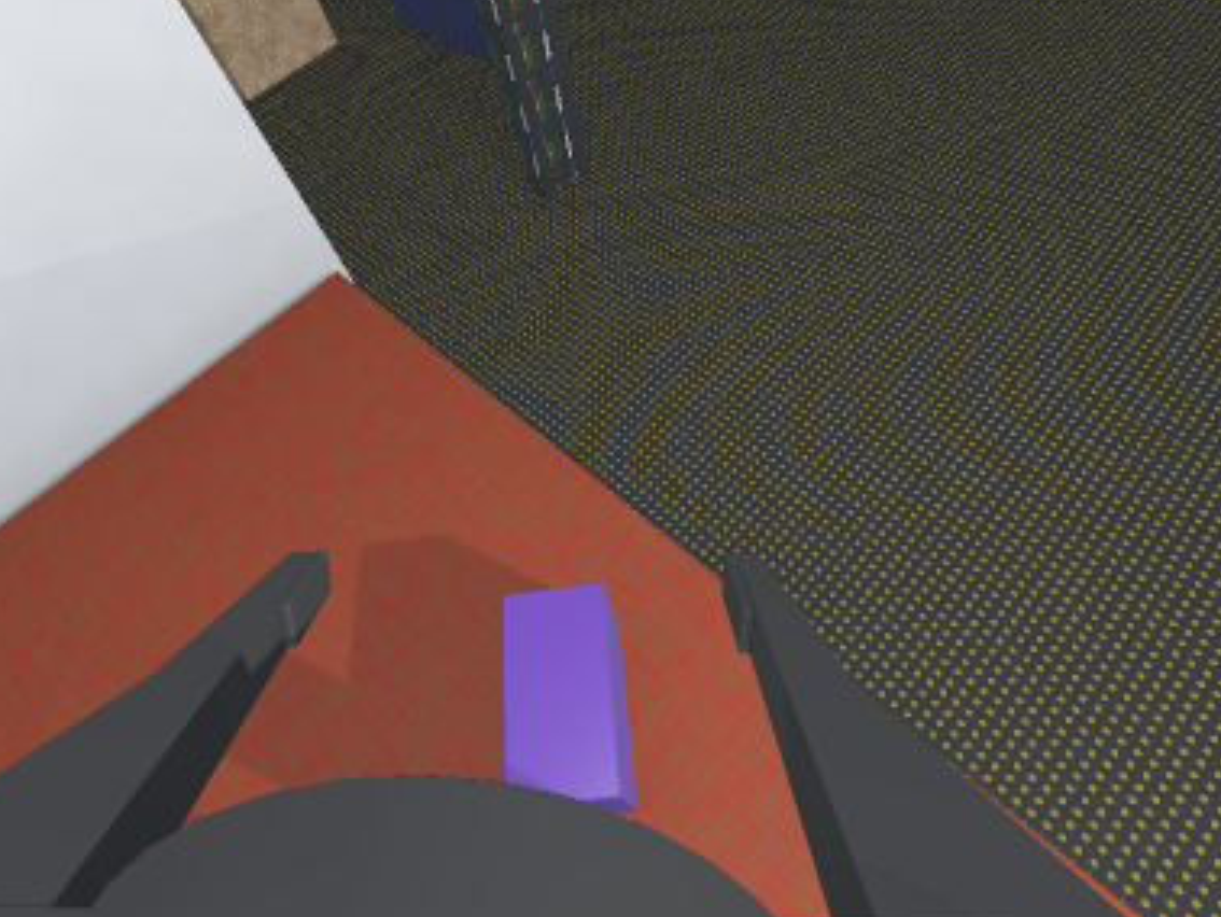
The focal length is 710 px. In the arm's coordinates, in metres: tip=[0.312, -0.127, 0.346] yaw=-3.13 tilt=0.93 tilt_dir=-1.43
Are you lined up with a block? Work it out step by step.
Block: at (566, 699)
Where the gripper would land if lowered straight down: (665, 786)
Gap right in the picture ≈ -0.040 m
Gap up in the picture ≈ 0.030 m
Picture right, in the arm's axes = (cos(yaw), sin(yaw)) = (cos(-3.13), sin(-3.13)) = (-1.000, -0.012)
Picture up, in the arm's axes = (-sin(yaw), cos(yaw)) = (0.012, -1.000)
Move = gap right × picture right + gap up × picture up = -0.040 × (-1.000, -0.012) + 0.030 × (0.012, -1.000) = (0.040, -0.030) m
New position = tip + move = (0.312, -0.127) + (0.040, -0.030) = (0.352, -0.157) m
Distance to move = √(0.040² + (-0.030)²) = 0.050 m
Lined up (within 0.02 m)? 0.050 ≥ 0.02, so no
